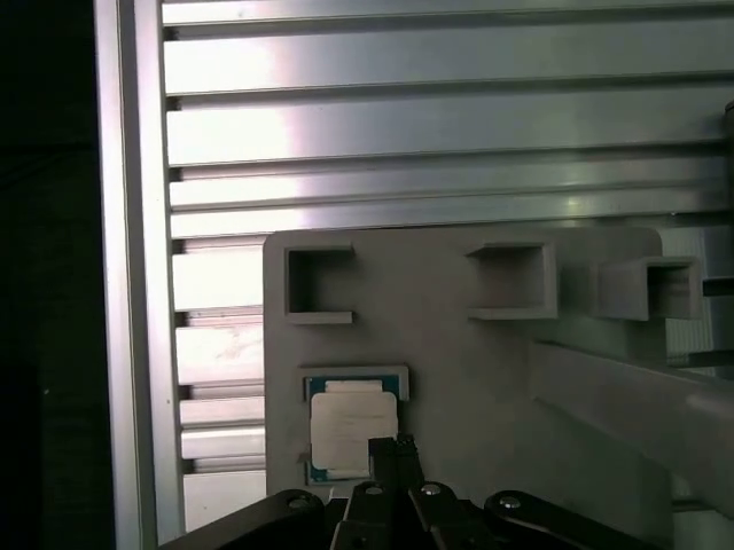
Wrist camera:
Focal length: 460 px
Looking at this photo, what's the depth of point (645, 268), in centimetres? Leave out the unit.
20.7
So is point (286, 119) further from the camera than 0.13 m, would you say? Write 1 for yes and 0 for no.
1
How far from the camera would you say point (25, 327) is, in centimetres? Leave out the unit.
107.7
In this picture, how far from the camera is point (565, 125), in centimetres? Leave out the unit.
25.6
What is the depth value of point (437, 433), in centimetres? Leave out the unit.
24.2
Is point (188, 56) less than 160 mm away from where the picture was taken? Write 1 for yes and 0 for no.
0
